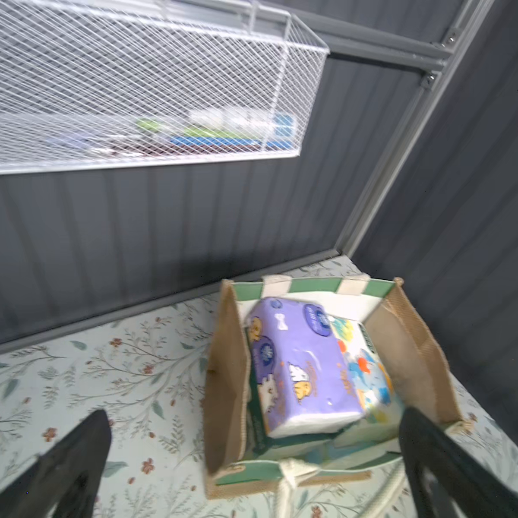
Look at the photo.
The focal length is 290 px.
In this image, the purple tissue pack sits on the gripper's right.
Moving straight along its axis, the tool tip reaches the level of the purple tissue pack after 13.8 centimetres.
